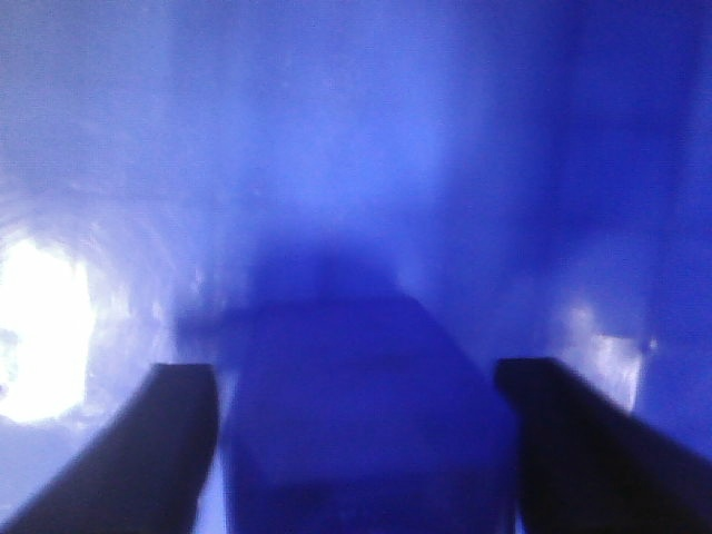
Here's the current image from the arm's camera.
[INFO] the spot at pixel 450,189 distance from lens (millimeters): 140
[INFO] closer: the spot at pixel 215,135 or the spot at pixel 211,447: spot at pixel 211,447
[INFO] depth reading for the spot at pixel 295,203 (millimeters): 136
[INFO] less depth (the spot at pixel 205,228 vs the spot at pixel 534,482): spot at pixel 534,482
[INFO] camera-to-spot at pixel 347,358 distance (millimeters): 98
